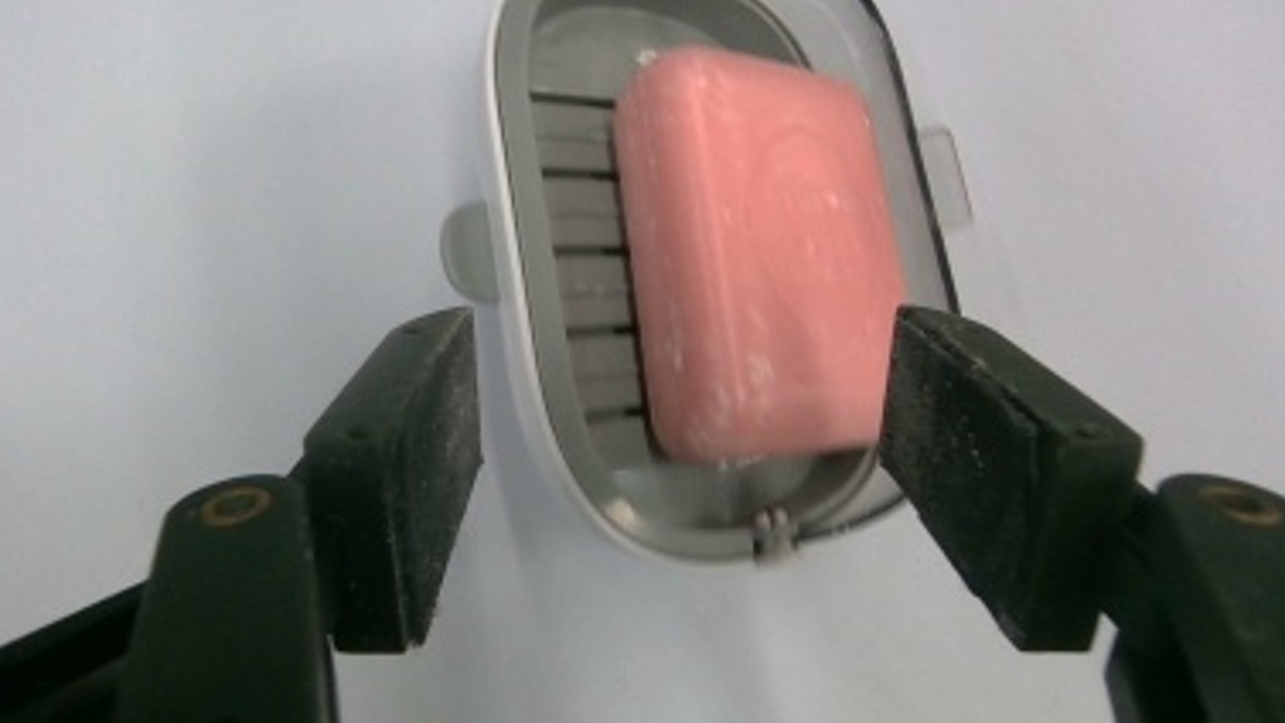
<question>Whats the length of the pink soap bar
Give it in m. A rough figure will do.</question>
<answer>0.07 m</answer>
<question>How much is the width of the pink soap bar? Give it in m. A rough figure will do.</question>
<answer>0.05 m</answer>
<question>Distance of the pink soap bar from the lens? Give it in m. A rough figure will do.</question>
<answer>0.13 m</answer>
